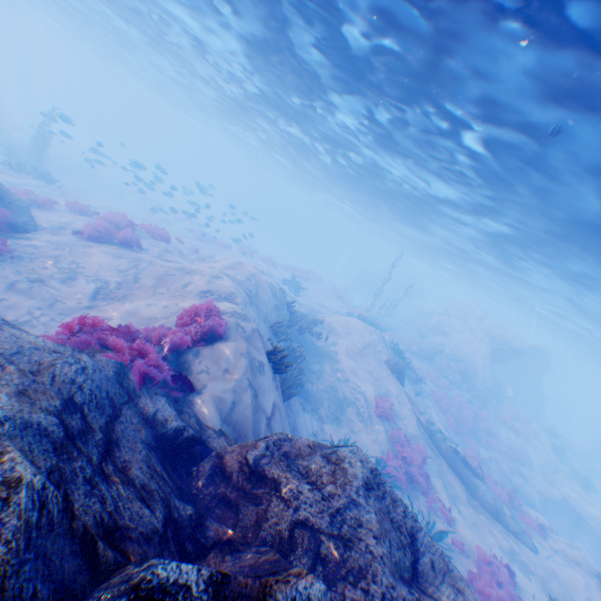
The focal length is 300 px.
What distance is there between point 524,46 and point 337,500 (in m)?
10.4

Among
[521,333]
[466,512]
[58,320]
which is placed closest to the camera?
[58,320]

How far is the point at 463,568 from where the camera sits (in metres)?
9.70

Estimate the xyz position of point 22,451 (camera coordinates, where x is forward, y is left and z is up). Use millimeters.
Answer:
(2441, 2238, -1217)

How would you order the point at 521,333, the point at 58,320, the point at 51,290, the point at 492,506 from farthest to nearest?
the point at 521,333 > the point at 492,506 > the point at 51,290 > the point at 58,320

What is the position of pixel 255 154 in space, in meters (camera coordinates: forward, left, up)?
(49.18, 7.39, 23.70)

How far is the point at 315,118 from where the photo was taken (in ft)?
62.7

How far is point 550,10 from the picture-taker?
614 cm

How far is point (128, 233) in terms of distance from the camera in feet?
46.7

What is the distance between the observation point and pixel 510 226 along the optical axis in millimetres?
17241

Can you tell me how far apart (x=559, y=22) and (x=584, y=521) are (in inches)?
1176

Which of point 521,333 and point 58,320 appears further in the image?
point 521,333

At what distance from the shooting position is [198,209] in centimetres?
2578

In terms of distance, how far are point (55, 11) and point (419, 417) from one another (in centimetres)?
5602

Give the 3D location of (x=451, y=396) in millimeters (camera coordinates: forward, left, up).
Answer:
(24888, -12441, -7848)

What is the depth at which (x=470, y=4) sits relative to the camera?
22.7 ft

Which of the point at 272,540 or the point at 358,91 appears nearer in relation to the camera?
the point at 272,540

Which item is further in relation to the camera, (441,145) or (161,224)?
(161,224)

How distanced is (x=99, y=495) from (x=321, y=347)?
50.8 feet

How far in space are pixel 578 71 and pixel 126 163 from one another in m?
65.2

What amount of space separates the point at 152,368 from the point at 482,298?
191 feet

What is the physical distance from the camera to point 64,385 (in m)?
3.93

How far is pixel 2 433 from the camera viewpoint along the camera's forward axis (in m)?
2.46
